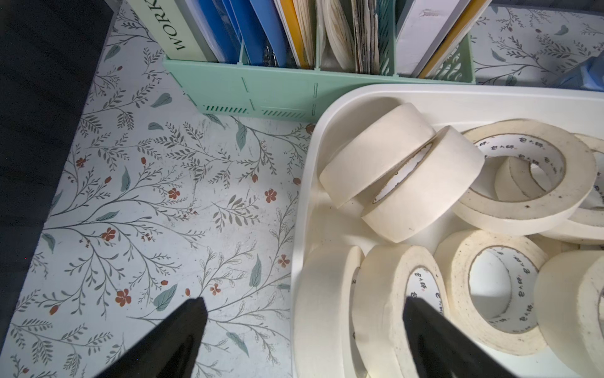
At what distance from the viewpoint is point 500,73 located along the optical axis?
0.32 m

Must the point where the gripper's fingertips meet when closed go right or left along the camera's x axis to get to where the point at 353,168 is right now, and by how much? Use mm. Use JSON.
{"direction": "right", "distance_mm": 43}

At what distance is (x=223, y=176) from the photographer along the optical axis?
0.28 meters

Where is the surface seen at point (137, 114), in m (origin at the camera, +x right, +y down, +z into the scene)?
(-0.235, -0.099, 0.303)

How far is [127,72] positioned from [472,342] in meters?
0.45

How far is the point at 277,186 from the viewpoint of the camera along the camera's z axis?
281 millimetres

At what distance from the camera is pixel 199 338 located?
93mm

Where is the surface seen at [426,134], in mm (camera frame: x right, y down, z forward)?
(101, -41, 173)

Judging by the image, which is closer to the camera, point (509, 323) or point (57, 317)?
point (509, 323)

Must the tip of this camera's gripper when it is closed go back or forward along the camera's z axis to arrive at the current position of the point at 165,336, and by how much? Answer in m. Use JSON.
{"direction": "back", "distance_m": 0.024}

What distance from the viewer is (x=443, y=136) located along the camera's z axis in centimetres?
17.1

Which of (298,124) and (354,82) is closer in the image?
(354,82)

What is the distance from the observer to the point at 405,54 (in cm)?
24.3

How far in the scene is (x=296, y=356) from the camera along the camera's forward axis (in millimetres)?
146

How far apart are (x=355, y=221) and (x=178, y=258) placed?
22.4 centimetres

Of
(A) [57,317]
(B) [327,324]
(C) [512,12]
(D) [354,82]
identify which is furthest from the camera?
(C) [512,12]

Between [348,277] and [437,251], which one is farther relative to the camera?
[437,251]

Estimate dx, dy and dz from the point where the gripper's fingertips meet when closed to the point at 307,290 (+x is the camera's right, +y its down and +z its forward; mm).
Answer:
(4, 21, 62)

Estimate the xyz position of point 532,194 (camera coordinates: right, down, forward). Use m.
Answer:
(0.242, 0.006, 0.221)

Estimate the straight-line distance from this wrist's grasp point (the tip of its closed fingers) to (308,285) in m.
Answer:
0.07

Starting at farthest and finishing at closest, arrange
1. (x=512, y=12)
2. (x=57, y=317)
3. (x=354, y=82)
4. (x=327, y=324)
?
1. (x=512, y=12)
2. (x=57, y=317)
3. (x=354, y=82)
4. (x=327, y=324)

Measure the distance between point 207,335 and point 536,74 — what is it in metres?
0.56

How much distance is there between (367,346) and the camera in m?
0.17

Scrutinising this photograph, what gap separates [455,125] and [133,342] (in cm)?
44.1

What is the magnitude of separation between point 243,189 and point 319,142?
0.430 feet

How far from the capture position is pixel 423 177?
16.2cm

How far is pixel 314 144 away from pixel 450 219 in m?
0.21
